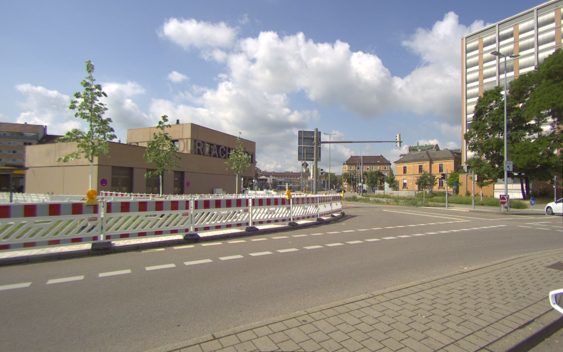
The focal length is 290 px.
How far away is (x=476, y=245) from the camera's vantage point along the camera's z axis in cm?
724

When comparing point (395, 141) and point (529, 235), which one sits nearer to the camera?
point (529, 235)

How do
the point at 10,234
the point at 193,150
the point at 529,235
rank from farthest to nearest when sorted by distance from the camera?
the point at 193,150 → the point at 10,234 → the point at 529,235

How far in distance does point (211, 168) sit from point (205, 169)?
3.25 feet

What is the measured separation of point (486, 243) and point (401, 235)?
2.05 metres

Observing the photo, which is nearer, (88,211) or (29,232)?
(88,211)

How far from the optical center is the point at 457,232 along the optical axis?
943 centimetres

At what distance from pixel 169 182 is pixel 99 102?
15.7 meters

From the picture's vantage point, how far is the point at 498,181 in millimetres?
53818

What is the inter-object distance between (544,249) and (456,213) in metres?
12.0

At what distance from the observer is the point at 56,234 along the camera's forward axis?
8.67 meters

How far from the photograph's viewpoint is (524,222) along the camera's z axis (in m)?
12.3

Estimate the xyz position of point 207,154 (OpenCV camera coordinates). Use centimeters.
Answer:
(-817, -247, 3093)

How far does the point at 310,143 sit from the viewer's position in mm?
23509

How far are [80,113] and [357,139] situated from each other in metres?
19.4

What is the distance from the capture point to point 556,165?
34.9m

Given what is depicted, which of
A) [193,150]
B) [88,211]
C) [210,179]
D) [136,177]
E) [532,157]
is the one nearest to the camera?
[88,211]

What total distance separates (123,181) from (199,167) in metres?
8.45

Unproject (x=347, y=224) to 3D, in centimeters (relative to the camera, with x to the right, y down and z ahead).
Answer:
(257, 179, 1162)

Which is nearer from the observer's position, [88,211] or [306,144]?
[88,211]

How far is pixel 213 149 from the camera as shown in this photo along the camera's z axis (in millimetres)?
31915

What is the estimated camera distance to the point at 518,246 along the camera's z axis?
7.05 m

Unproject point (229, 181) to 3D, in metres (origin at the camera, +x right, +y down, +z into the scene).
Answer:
(-6.52, 0.40, 34.54)
